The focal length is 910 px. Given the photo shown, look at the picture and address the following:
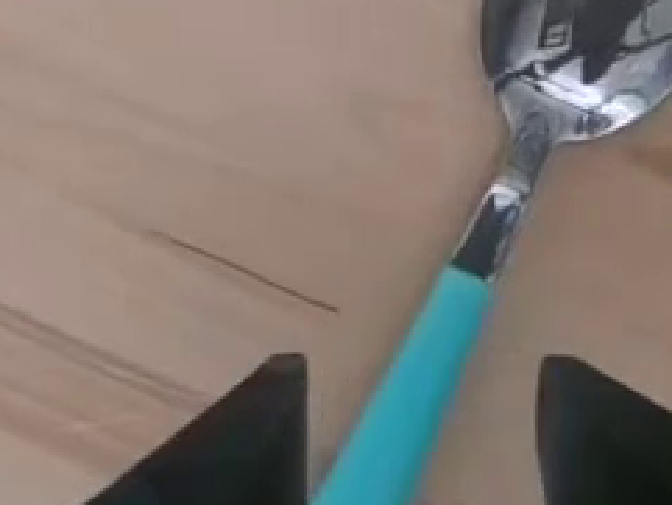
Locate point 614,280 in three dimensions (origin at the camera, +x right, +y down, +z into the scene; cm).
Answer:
(4.9, 0.5, 15.9)

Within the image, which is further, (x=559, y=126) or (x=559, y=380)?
(x=559, y=126)

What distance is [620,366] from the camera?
0.162m

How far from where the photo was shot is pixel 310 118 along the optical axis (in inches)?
6.31

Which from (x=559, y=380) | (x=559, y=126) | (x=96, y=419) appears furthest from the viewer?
(x=96, y=419)

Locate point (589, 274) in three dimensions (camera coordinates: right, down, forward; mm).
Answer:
(45, 4, 159)

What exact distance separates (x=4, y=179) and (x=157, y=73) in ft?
0.118

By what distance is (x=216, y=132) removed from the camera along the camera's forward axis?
0.163m

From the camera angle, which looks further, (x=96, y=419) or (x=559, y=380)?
(x=96, y=419)

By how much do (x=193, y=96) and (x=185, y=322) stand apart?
42 millimetres

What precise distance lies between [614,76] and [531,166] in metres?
0.020

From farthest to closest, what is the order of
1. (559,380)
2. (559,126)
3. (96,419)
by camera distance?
(96,419) → (559,126) → (559,380)

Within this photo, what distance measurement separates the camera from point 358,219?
163 mm

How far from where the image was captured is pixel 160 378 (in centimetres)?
17.3

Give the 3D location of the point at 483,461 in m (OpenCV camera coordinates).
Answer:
(0.027, 0.039, 0.168)

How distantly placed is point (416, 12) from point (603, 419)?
9.2 cm

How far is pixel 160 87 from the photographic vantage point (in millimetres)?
163

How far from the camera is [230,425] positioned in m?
0.079

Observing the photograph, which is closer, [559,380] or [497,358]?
[559,380]

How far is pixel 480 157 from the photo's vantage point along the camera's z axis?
0.158 m

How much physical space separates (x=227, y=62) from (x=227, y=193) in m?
0.023

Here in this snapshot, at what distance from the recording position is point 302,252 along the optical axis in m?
0.165
